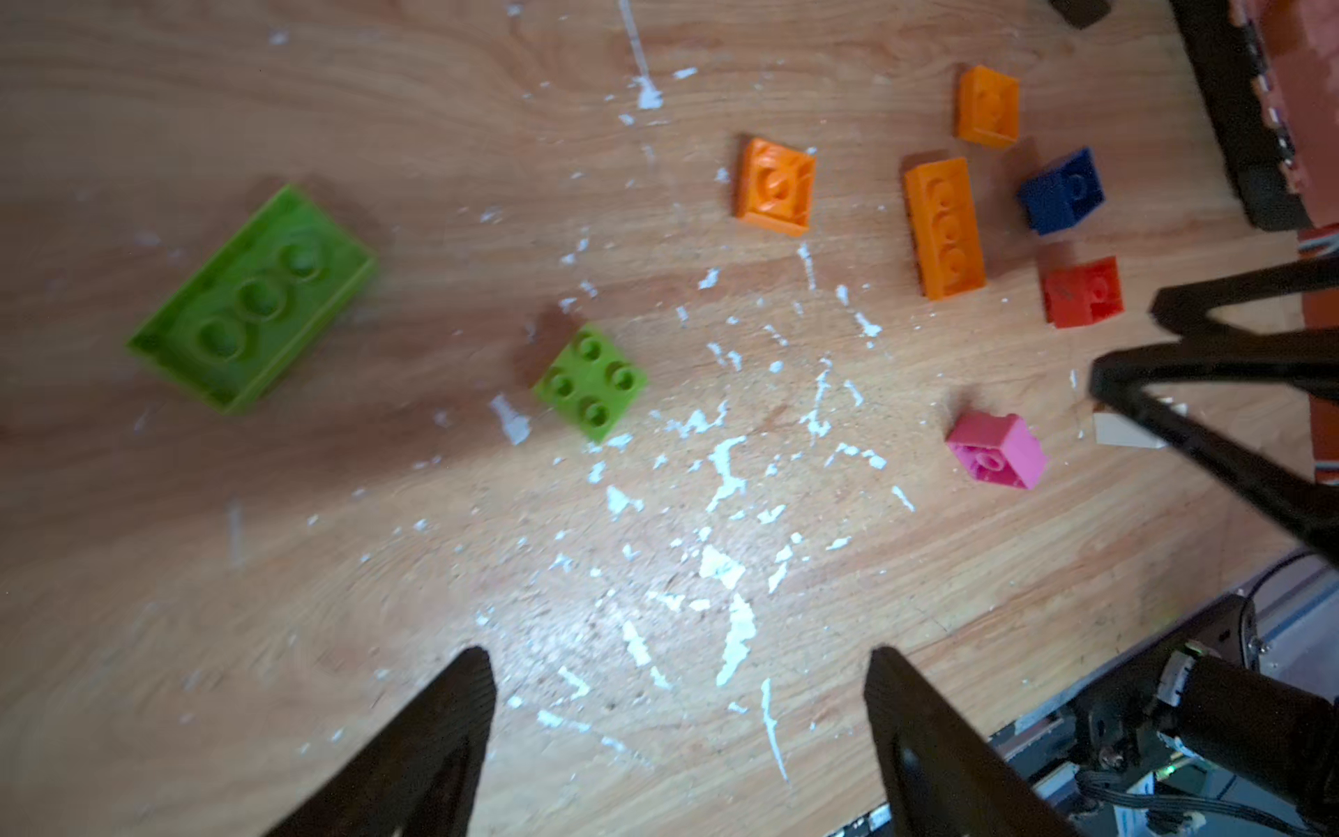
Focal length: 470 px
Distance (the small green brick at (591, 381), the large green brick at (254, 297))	109 millimetres.
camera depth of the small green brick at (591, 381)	176 millimetres.
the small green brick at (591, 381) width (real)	32 millimetres.
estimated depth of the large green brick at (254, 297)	150 millimetres.
